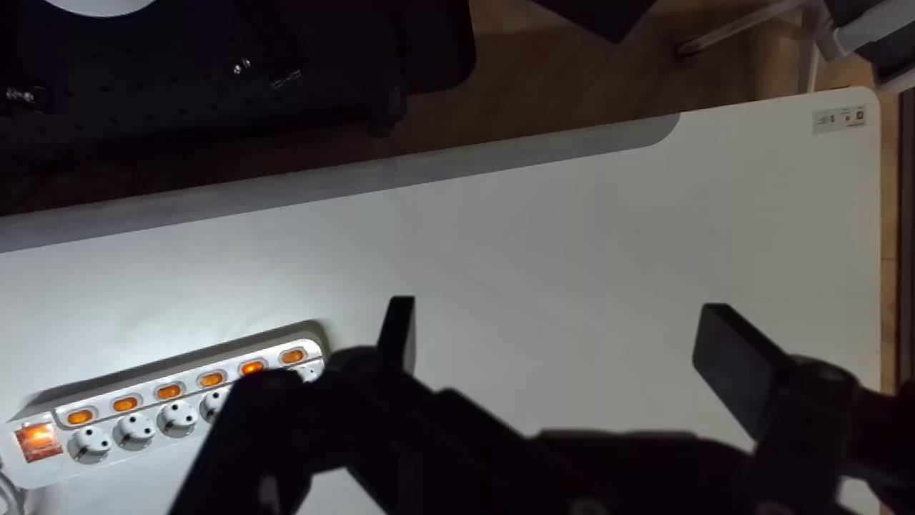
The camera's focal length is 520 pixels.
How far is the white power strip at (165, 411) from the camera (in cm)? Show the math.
Actual size ≈ 8.7 cm
Edges: (151, 365), (175, 443)
Size in the image = √((175 - 151)² + (443 - 365)²) = 82 px
Distance = focal length × actual size / size in the image = 520 × 8.7 / 82 = 55.2 cm
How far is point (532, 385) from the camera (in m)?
0.675
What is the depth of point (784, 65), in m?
1.623
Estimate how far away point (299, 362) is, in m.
0.564
